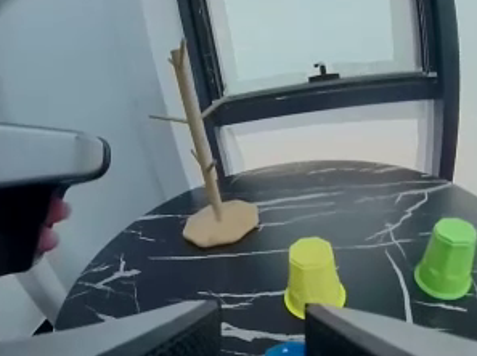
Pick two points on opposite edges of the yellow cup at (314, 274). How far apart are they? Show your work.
Physical size ≈ 5.4 cm
Edge pixels: (288, 282), (336, 268)
Apparent size = √((336 − 288)² + (282 − 268)²) = 50 px
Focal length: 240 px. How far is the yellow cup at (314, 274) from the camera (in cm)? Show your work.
Distance = focal length × physical size / apparent size = 240 × 5.4 / 50 = 25.9 cm
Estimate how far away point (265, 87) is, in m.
0.93
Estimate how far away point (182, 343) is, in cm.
7.6
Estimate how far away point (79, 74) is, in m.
0.60
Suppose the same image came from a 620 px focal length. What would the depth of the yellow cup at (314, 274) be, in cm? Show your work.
Distance = focal length × physical size / apparent size = 620 × 5.4 / 50 = 67.0 cm
